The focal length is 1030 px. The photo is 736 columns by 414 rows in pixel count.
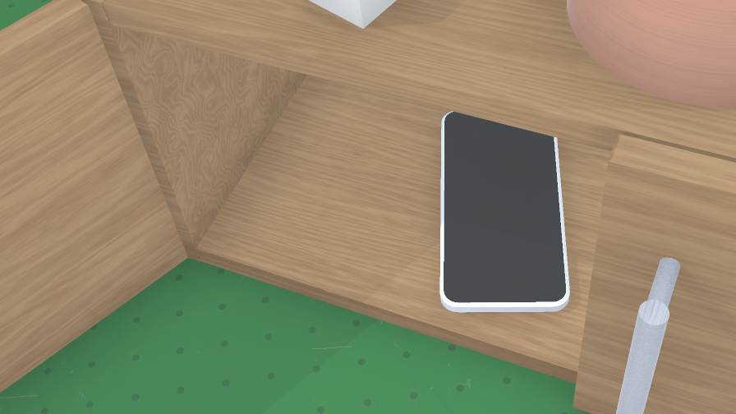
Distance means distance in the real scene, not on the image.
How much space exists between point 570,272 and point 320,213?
0.478 ft

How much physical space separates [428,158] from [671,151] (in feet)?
0.847

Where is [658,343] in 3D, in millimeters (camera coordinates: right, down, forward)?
(108, 51, 381)

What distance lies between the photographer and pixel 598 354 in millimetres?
468

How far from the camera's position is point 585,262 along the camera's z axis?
55.8 cm

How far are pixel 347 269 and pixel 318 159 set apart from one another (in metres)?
0.083

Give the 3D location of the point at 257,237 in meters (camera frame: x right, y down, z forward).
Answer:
(-0.063, 0.018, 0.588)

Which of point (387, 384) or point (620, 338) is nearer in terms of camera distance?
point (620, 338)

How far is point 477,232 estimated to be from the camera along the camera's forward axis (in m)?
0.566

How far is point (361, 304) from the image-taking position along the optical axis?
1.828 feet

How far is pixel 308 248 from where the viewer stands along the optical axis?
580 mm

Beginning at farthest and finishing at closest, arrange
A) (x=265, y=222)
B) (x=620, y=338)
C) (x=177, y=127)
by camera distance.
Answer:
(x=265, y=222) > (x=177, y=127) > (x=620, y=338)

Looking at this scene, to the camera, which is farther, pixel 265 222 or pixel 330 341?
pixel 265 222

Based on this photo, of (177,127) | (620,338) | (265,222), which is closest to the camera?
(620,338)

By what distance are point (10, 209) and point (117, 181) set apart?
0.057 m

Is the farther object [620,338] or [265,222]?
[265,222]

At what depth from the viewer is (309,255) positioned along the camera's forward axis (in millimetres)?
577

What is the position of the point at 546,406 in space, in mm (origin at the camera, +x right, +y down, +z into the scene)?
(91, 101, 522)

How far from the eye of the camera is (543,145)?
60.0 cm

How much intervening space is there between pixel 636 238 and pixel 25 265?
29.7cm

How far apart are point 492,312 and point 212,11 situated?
220 millimetres

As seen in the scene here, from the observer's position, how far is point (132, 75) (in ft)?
1.576

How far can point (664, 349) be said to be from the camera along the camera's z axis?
1.454 feet
